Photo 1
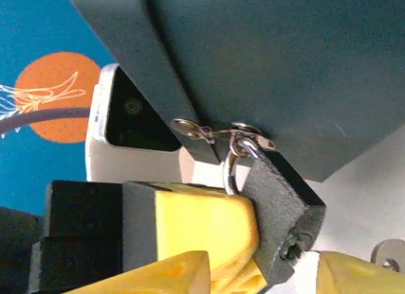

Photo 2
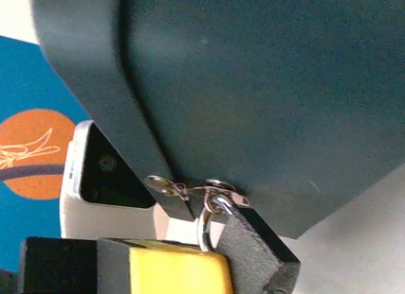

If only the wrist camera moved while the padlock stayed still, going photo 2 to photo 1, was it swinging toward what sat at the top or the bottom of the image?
The bottom.
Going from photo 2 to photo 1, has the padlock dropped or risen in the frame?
Risen.
